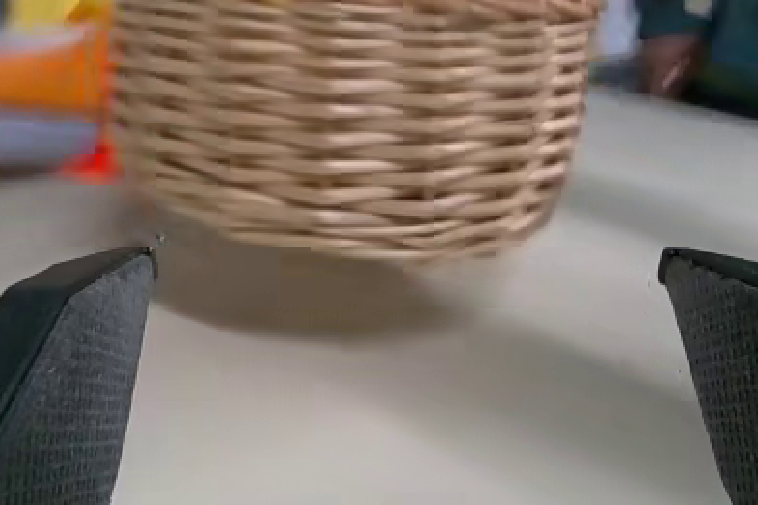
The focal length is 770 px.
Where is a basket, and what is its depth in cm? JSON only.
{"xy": [330, 105], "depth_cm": 24.3}
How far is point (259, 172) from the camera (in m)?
0.26
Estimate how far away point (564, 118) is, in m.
0.28
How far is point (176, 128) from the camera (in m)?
0.27
